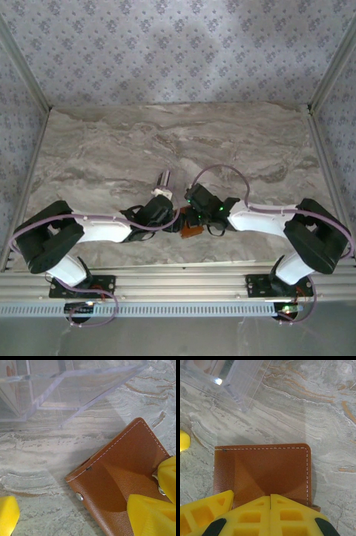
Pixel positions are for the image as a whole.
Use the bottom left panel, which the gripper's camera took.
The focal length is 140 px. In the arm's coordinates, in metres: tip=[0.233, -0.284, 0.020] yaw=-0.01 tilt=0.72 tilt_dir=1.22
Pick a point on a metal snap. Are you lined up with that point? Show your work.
Metal snap: pixel (79, 497)
Spot straight below the gripper: (66, 500)
Offset right in the picture ≈ 0.005 m
Offset up in the picture ≈ 0.003 m
Picture right, in the arm's axes = (cos(yaw), sin(yaw)) = (cos(-0.01), sin(-0.01)) = (1.000, -0.010)
Picture up, in the arm's axes = (-sin(yaw), cos(yaw)) = (0.010, 1.000)
Move = offset right × picture right + offset up × picture up = 0.005 × (1.000, -0.010) + 0.003 × (0.010, 1.000) = (0.005, 0.003) m
Goal = tip + move = (0.233, -0.284) + (0.005, 0.003) = (0.238, -0.281) m
Length of the move = √(0.005² + 0.003²) = 0.006 m
Lined up (within 0.02 m)? 0.006 < 0.02, so yes
